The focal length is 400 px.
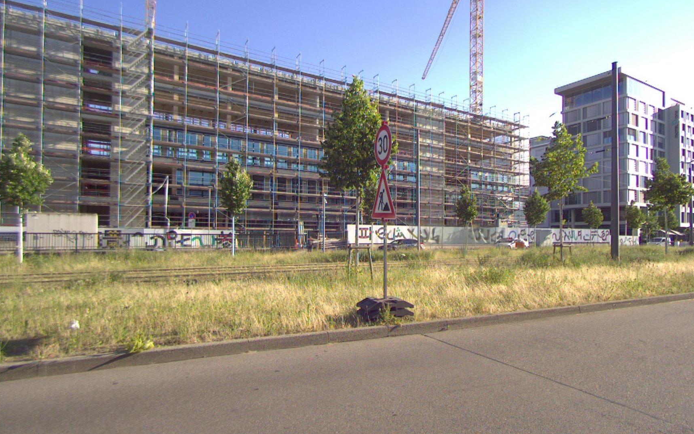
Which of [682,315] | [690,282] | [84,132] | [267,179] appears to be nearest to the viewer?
[682,315]

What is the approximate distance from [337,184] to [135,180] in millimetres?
35675

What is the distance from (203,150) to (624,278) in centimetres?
4249

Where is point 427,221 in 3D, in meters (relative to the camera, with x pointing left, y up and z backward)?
(-12.19, -0.63, -59.19)

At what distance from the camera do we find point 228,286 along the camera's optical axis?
10.2 metres

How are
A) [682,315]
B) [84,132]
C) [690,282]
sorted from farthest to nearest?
[84,132] > [690,282] > [682,315]

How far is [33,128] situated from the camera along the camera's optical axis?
1439 inches

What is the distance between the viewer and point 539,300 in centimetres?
717

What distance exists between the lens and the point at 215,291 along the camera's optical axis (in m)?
9.19

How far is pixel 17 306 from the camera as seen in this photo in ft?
24.3

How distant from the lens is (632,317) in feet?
21.5

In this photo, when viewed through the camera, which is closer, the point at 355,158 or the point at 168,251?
the point at 355,158

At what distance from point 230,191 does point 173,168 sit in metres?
21.3

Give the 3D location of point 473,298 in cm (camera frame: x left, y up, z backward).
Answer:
(-237, -147, -731)

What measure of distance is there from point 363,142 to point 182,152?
35088 millimetres

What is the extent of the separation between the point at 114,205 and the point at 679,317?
43.4 metres

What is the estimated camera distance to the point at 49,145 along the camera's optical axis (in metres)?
37.2

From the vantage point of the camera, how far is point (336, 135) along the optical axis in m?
11.3

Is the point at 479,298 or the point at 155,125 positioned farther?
the point at 155,125

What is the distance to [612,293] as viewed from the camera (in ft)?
26.8

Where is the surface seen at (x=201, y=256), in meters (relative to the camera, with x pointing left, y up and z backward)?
(7.46, -1.96, -20.74)

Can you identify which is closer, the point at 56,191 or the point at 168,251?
the point at 168,251

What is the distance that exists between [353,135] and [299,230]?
36863mm
